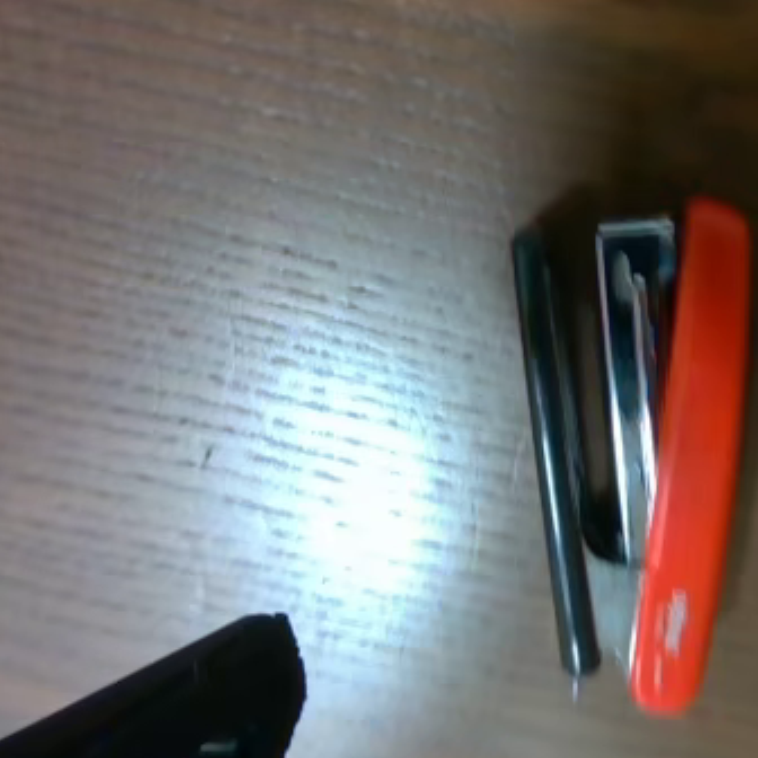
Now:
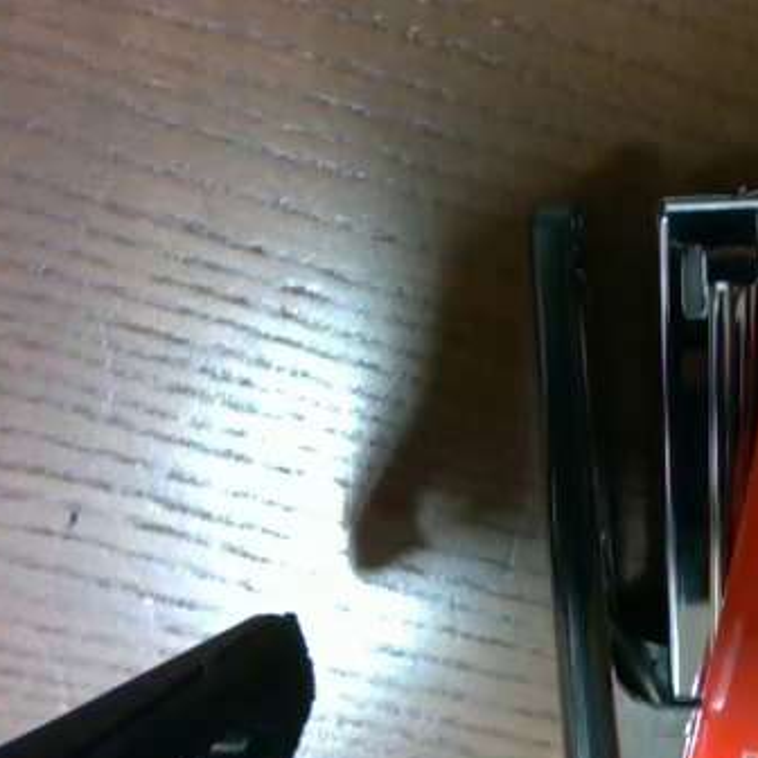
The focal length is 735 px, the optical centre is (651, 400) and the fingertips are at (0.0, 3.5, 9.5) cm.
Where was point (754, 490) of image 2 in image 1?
[668, 412]
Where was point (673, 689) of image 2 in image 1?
[626, 553]
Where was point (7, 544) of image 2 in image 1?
[164, 473]
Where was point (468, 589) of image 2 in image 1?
[484, 497]
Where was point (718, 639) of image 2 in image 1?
[652, 515]
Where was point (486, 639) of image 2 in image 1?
[498, 534]
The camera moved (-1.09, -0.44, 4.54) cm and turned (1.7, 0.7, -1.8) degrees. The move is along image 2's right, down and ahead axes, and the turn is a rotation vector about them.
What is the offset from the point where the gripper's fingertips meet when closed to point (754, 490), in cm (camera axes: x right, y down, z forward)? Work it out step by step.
In image 1: (668, 412)
Lens distortion: small
Corrected for the turn = (668, 412) rotated by (-1.7, -0.7, 1.8) degrees = (658, 434)
Parallax in x = 658 - 754 = -96 px
Pixels from centre = 658 - 651 = 7 px
Depth = (focal length * move right - pixels from centre * move ahead) / parallax = (735 * (-1.09) - 7 * 4.54) / (-96) = (-801.15 - 31.78) / (-96) = -832.93 / (-96) = 8.7 cm
Right of the camera = (x - centre x) * depth / focal length = (754 - 651) * 8.7 / 735 = 1.2 cm
Down from the camera = (y - centre y) * depth / focal length = (490 - 400) * 8.7 / 735 = 1.1 cm
Offset = (right, down, depth) - fingertips = (1.2, 1.1, 8.7) - (0.0, 3.5, 9.5) = (1.2, -2.4, -0.8) cm
Is that point where the fingertips would close? no
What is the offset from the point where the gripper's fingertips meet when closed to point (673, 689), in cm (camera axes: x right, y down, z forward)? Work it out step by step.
In image 1: (626, 553)
Lens distortion: small
Corrected for the turn = (626, 553) rotated by (-1.7, -0.7, 1.8) degrees = (612, 575)
Parallax in y = 575 - 689 = -114 px
Pixels from centre = 575 - 400 = 175 px
Depth = (focal length * move down - pixels from centre * move ahead) / parallax = (735 * (-0.44) - 175 * 4.54) / (-114) = (-323.4 - 794.5) / (-114) = -1117.9 / (-114) = 9.8 cm
Right of the camera = (x - centre x) * depth / focal length = (673 - 651) * 9.8 / 735 = 0.3 cm
Down from the camera = (y - centre y) * depth / focal length = (689 - 400) * 9.8 / 735 = 3.9 cm
Offset = (right, down, depth) - fingertips = (0.3, 3.9, 9.8) - (0.0, 3.5, 9.5) = (0.3, 0.4, 0.3) cm
Is that point where the fingertips would close? yes
